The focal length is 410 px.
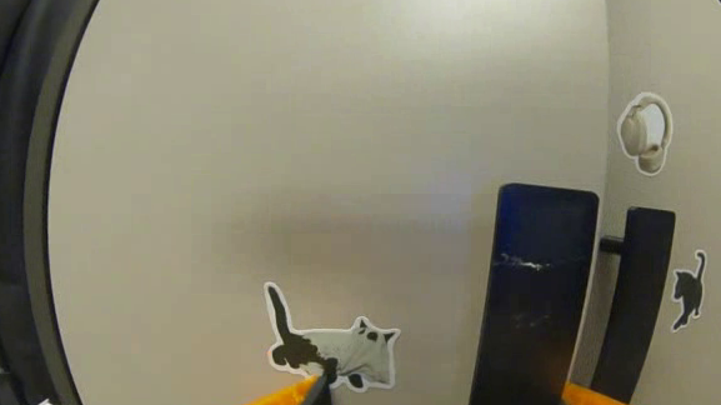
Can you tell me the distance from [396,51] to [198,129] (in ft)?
0.254

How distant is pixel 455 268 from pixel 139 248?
0.121m

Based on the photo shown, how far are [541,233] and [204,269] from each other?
0.115 metres

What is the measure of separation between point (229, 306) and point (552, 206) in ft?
0.380

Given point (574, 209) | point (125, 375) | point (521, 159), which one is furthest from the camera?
point (125, 375)

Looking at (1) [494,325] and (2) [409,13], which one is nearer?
(1) [494,325]

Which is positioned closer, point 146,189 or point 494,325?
point 494,325

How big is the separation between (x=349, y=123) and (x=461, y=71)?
0.141 ft

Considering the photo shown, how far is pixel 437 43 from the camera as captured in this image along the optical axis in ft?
0.415

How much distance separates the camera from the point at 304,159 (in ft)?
0.435

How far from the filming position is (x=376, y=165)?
5.11 inches

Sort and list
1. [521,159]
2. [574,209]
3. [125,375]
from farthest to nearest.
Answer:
[125,375] → [521,159] → [574,209]

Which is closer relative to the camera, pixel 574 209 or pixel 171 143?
pixel 574 209

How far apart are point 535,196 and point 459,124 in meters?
0.043

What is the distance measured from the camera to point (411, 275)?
13.0 cm

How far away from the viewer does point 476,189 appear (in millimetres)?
126

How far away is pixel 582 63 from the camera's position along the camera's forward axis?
121 millimetres

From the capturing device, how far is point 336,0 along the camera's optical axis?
130 millimetres

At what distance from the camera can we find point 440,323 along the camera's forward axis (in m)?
0.129

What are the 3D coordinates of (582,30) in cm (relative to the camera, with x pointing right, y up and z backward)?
(8.1, 7.5, -12.1)

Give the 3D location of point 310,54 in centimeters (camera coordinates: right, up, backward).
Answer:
(-1.9, 5.9, -13.1)

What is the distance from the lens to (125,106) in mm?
141

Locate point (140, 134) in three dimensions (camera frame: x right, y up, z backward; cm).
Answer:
(-8.8, 3.0, -14.0)
